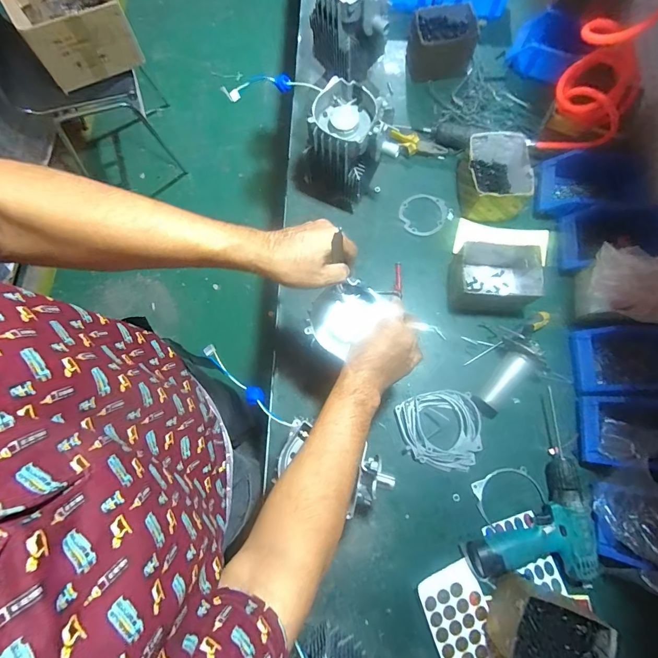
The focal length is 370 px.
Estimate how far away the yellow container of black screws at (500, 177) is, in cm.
77.0
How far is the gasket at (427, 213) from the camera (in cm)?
81.5
